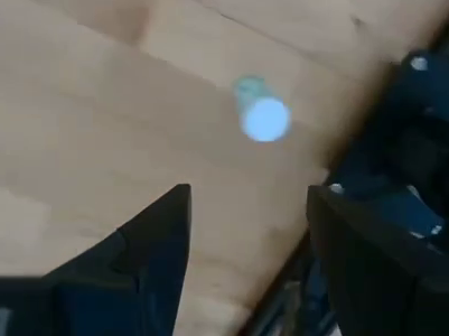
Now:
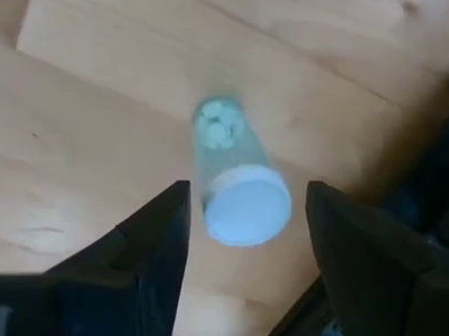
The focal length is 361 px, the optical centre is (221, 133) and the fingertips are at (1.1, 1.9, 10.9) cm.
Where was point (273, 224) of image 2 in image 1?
[281, 124]
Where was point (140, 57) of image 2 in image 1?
[206, 53]
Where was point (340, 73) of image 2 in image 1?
[320, 62]
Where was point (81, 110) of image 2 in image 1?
[170, 85]
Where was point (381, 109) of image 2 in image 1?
[346, 84]
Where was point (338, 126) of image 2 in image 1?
[321, 94]
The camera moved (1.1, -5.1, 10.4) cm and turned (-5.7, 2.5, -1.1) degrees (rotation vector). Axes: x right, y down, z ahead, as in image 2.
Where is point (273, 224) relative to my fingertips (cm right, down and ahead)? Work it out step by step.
Same point in image 1: (281, 124)
Lens distortion: small
Corrected for the turn = (281, 124) rotated by (5.7, -2.5, 1.1) degrees = (266, 89)
Disparity in y = 89 - 224 = -135 px
Pixels from centre = 89 - 133 = -44 px
Depth = (focal length * move down - pixels from centre * move ahead) / disparity = (361 * (-5.1) - (-44) * 10.4) / (-135) = (-1841.1 - (-457.6)) / (-135) = -1383.5 / (-135) = 10.2 cm
Right of the camera = (x - centre x) * depth / focal length = (273 - 221) * 10.2 / 361 = 1.5 cm
Down from the camera = (y - centre y) * depth / focal length = (224 - 133) * 10.2 / 361 = 2.6 cm
From the fingertips = (right, down, depth) - fingertips = (1.5, 2.6, 10.2) - (1.1, 1.9, 10.9) = (0.4, 0.7, -0.7) cm
Between the fingers? yes
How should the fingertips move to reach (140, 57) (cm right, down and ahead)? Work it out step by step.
Same point in image 1: (206, 53)
Lens distortion: small
Corrected for the turn = (206, 53) rotated by (5.7, -2.5, 1.1) degrees = (191, 14)
Disparity in x = 191 - 140 = 51 px
Pixels from centre = 191 - 221 = -30 px
Depth = (focal length * move right - pixels from centre * move ahead) / disparity = (361 * 1.1 - (-30) * 10.4) / 51 = (397.1 - (-312)) / 51 = 709.1 / 51 = 13.9 cm
Right of the camera = (x - centre x) * depth / focal length = (140 - 221) * 13.9 / 361 = -3.1 cm
Down from the camera = (y - centre y) * depth / focal length = (57 - 133) * 13.9 / 361 = -2.9 cm
From the fingertips = (right, down, depth) - fingertips = (-3.1, -2.9, 13.9) - (1.1, 1.9, 10.9) = (-4.2, -4.8, 3.0) cm
Between the fingers? no
